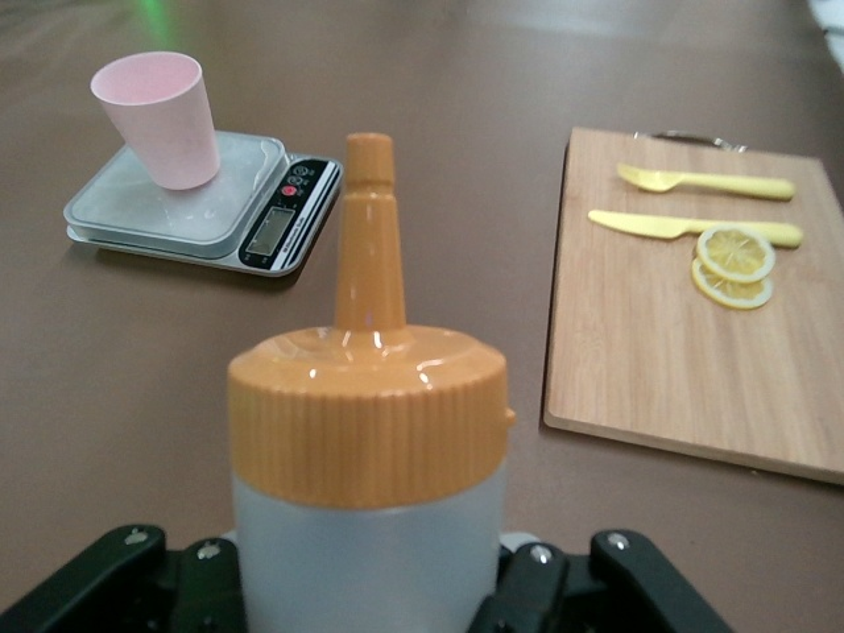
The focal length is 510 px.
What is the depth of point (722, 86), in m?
0.599
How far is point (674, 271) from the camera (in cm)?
39.8
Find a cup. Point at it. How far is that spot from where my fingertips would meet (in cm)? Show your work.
Where the fingertips would meet: at (391, 504), depth ≈ 16.4 cm
Cup: at (154, 119), depth ≈ 35.7 cm
Forward = object depth − fingertip depth = 35.7 − 16.4 = 19.3 cm
Right of the fingertips ≈ -18.0 cm
Down from the fingertips ≈ -20.1 cm
Straight-line distance = √(forward² + right² + down²) = √(19.3² + (-18.0)² + (-20.1)²) = 33.2 cm
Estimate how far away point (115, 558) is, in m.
0.094
